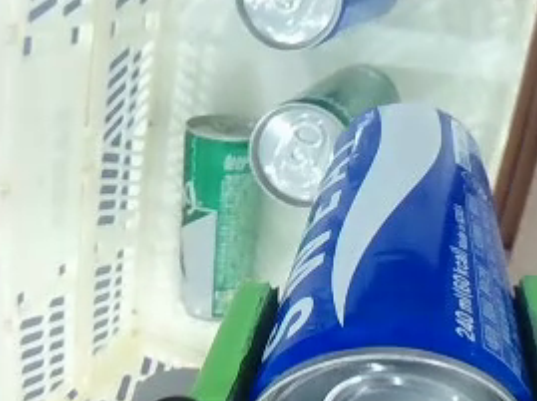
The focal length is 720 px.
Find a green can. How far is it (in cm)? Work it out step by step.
Pixel: (220, 188)
Edges: (217, 318), (224, 117)
Size in the image = √((224 − 217)² + (318 − 117)²) = 201 px
Physical size ≈ 13.4 cm
Distance = focal length × physical size ÷ size in the image = 720 × 13.4 ÷ 201 = 48.0 cm
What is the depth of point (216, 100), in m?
0.487
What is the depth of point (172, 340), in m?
0.539
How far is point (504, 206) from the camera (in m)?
0.242
